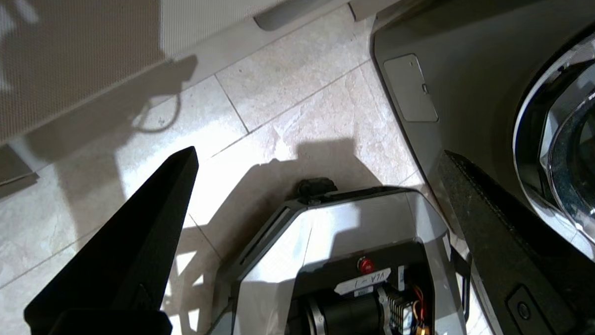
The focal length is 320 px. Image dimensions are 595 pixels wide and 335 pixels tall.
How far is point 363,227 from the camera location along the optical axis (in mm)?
551

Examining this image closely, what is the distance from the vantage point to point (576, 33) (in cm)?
42.6

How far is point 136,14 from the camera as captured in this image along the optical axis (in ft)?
0.74

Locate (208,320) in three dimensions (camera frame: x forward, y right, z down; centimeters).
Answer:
(74.0, -20.9, 35.4)

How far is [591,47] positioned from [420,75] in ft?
0.98

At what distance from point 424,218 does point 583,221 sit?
0.24m

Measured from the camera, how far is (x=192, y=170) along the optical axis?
0.12 metres

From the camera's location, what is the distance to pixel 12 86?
205 mm

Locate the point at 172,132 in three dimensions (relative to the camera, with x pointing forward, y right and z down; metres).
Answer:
(0.650, -0.253, -0.070)

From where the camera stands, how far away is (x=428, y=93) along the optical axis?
70.2 cm

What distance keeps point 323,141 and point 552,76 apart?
1.455 ft

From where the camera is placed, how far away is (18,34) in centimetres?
20.2

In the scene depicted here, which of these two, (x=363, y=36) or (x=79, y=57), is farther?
(x=363, y=36)

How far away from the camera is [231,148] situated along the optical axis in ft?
2.30

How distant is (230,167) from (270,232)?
229mm

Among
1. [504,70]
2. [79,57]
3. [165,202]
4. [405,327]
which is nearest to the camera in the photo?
[165,202]

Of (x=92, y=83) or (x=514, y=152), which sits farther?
(x=514, y=152)

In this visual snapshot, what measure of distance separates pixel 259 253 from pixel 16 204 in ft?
1.46

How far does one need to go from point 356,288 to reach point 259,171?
0.32m

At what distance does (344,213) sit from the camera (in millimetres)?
532

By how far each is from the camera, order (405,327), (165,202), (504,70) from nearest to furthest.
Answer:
(165,202), (504,70), (405,327)

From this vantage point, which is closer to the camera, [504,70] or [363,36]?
[504,70]

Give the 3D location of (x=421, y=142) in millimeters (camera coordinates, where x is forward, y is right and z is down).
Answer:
(820, 309, -62)
